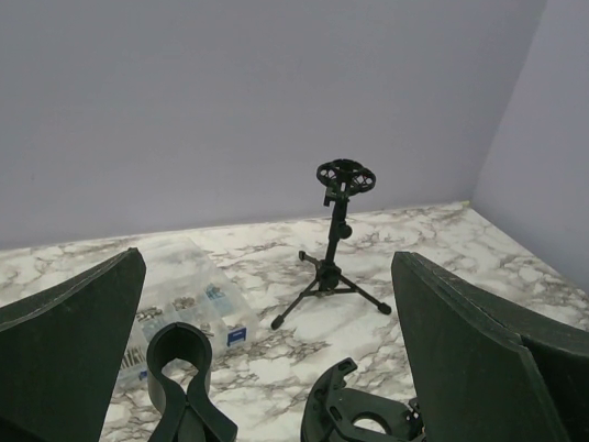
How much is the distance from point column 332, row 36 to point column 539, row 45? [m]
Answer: 0.489 meters
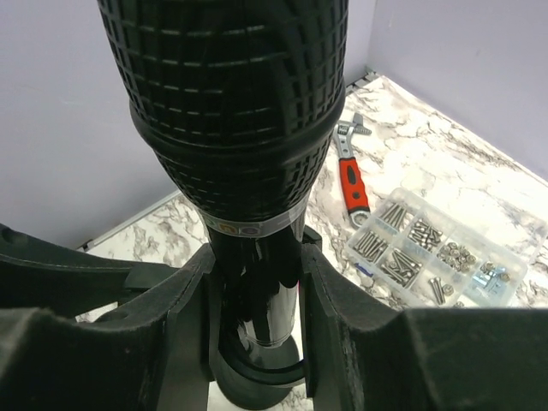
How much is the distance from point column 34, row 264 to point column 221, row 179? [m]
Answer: 0.104 meters
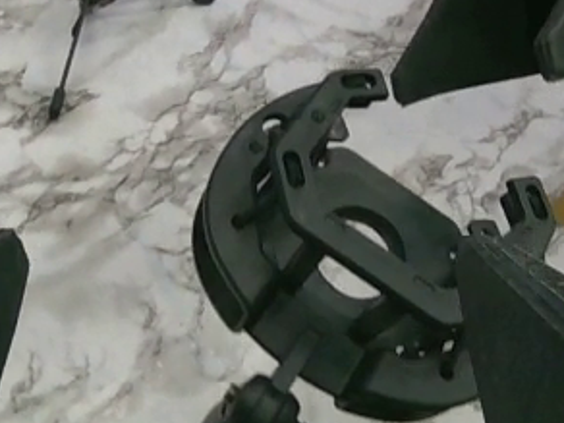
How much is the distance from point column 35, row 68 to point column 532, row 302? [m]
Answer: 0.518 meters
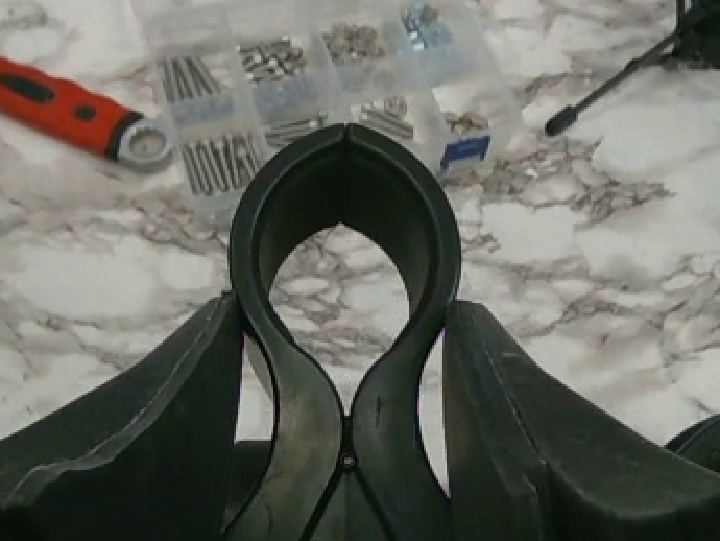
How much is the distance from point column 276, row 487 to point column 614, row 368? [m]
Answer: 0.359 meters
